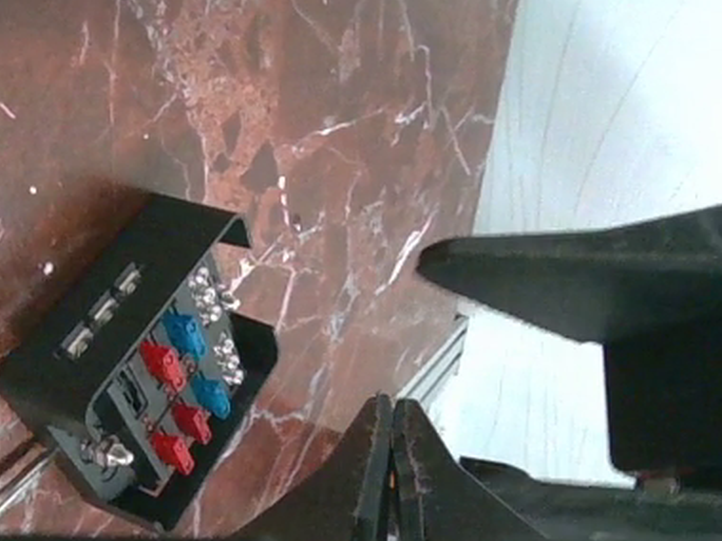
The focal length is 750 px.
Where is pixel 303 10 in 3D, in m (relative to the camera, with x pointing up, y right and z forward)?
(0.110, -0.024, 0.323)

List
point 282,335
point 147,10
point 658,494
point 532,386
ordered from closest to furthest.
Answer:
point 658,494 → point 147,10 → point 282,335 → point 532,386

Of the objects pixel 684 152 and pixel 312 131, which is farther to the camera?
pixel 684 152

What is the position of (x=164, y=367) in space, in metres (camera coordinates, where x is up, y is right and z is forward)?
(-0.030, -0.061, 0.233)

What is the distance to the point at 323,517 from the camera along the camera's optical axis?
0.09 m

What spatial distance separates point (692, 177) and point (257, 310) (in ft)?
1.74

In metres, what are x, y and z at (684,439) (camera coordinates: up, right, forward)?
(-0.043, 0.082, 0.183)

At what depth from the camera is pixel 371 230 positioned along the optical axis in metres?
0.47

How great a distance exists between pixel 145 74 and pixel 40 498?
141 mm

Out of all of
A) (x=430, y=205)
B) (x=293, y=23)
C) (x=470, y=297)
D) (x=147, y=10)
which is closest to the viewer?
(x=470, y=297)

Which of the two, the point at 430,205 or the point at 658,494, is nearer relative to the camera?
the point at 658,494

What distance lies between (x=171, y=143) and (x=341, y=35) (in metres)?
0.13

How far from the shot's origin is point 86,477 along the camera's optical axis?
0.24 m

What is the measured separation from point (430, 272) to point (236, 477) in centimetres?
24.8

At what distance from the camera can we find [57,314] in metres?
0.22

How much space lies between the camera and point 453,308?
2.461ft

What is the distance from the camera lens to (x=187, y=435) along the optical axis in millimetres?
270

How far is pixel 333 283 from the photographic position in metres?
0.43

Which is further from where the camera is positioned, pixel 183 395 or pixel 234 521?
pixel 234 521

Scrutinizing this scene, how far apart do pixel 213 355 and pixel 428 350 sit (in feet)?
1.47

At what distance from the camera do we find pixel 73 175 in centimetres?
22.2

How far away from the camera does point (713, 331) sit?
0.614 feet

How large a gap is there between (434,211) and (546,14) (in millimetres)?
257
